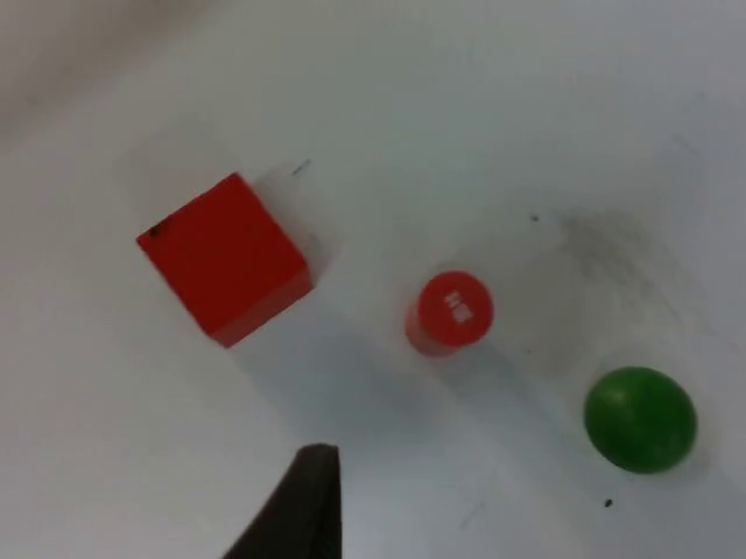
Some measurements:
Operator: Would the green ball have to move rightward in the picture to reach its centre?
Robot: No
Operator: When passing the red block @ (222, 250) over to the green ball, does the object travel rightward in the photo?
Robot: Yes
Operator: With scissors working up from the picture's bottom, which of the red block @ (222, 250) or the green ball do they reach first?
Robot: The green ball
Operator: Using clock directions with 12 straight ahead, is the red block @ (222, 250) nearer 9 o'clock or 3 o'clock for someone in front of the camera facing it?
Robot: 3 o'clock
